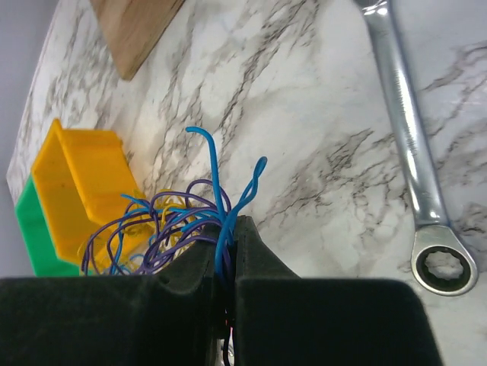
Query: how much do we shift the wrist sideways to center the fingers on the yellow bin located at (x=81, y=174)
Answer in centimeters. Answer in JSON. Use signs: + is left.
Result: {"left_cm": 18.5}
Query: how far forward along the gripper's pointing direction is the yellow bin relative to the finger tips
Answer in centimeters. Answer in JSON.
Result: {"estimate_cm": 15.3}
